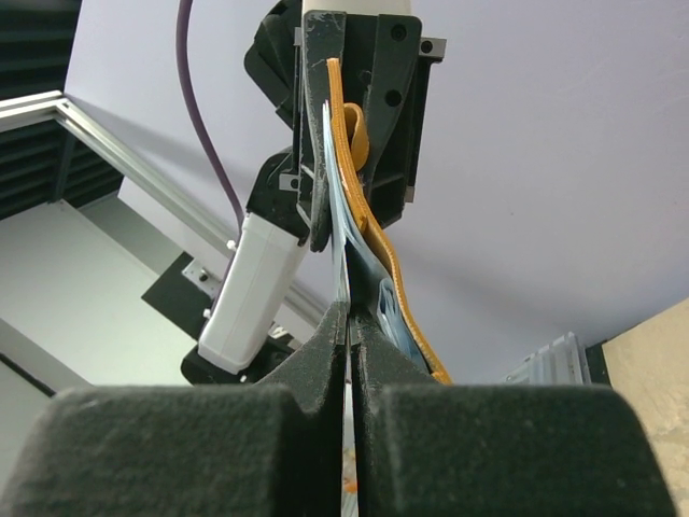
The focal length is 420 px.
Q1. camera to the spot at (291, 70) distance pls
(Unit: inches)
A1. 11.6 inches

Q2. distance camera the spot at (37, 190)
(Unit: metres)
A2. 2.839 metres

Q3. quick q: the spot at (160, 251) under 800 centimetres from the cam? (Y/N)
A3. Y

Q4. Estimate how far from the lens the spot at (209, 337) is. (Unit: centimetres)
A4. 43.0 centimetres

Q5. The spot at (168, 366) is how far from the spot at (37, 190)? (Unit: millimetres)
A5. 1511 millimetres

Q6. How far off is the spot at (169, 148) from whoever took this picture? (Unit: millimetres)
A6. 724 millimetres

